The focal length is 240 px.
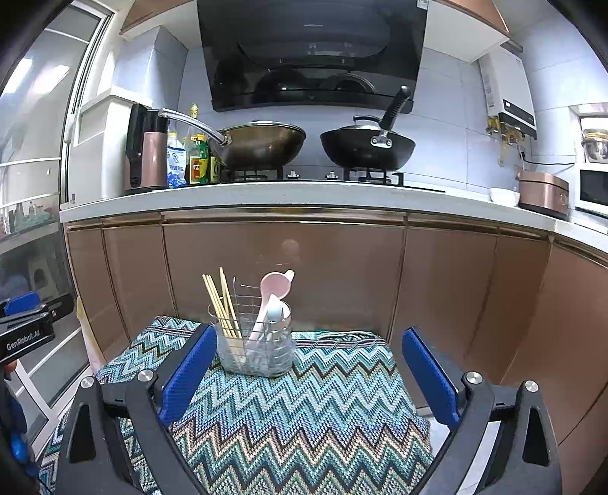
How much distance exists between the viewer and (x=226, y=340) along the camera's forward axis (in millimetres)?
367

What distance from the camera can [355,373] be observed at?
39.3 cm

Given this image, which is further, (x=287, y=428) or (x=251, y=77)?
(x=251, y=77)

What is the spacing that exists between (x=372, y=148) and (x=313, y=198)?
0.293m

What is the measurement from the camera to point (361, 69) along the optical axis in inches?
29.11

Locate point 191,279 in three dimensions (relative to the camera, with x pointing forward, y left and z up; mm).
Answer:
(533, 279, -77)

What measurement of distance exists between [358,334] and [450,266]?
0.282m

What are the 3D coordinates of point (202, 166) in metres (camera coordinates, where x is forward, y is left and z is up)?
(0.870, 0.416, 0.335)

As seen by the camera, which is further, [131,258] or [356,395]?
[131,258]

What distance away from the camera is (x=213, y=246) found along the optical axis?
19.97 inches

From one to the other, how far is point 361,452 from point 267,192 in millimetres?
484

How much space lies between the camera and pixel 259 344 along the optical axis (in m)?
0.365

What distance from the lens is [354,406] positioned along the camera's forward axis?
31.5 cm

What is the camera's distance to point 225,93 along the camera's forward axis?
84.1 centimetres

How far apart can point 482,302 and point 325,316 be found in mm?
459

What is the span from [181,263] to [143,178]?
0.910ft

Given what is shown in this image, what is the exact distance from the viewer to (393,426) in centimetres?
26.0

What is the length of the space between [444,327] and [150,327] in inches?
31.10

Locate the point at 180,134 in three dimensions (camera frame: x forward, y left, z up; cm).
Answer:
(94.7, 60.4, 55.8)

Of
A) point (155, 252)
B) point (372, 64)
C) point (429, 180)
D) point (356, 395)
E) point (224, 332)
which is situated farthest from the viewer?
point (429, 180)

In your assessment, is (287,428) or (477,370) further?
(477,370)

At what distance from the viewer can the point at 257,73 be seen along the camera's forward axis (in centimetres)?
77.6

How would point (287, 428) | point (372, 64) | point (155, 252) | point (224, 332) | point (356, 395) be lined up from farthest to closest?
point (372, 64)
point (155, 252)
point (224, 332)
point (356, 395)
point (287, 428)
